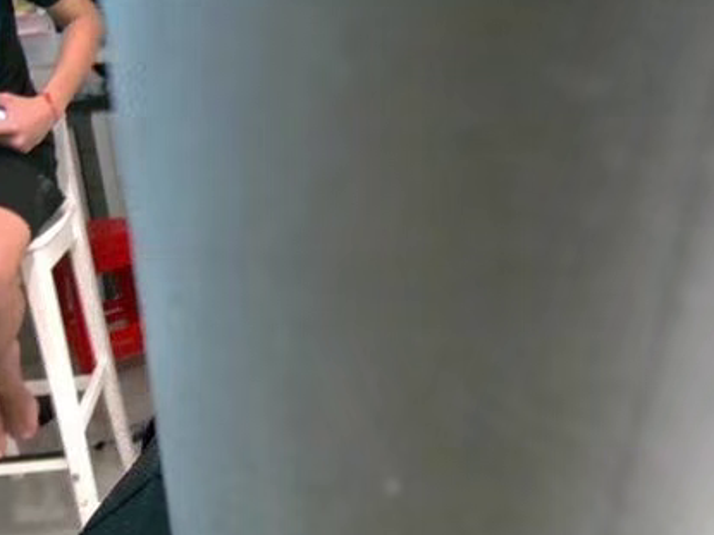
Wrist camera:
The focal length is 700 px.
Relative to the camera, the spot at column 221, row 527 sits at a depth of 5.9 cm.
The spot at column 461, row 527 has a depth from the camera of 5.4 cm.
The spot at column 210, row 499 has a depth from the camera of 5.9 cm.
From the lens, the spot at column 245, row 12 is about 4.8 cm away.
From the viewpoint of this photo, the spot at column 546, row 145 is 4.6 cm away.
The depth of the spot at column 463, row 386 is 5.1 cm.
